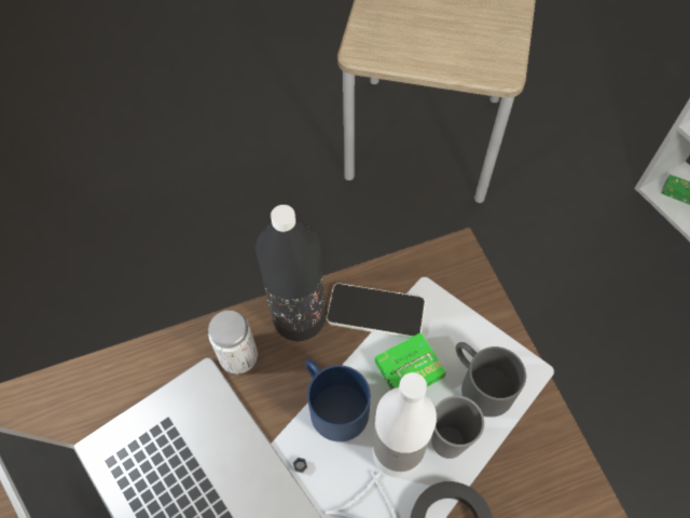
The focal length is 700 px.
1. If I drew a straight line from the jar at <233, 341> to the mug at <337, 401>, how long would it be in cm?
19.6 cm
2. Checking: how far is the mug at <337, 401> from my camera right now in cm?
107.8 cm
3. Estimate how far from the lens the jar at <233, 341> is. Report lengths in cm.
100.5 cm
4. Depth reading at point <148, 25> in cm?
234.9 cm
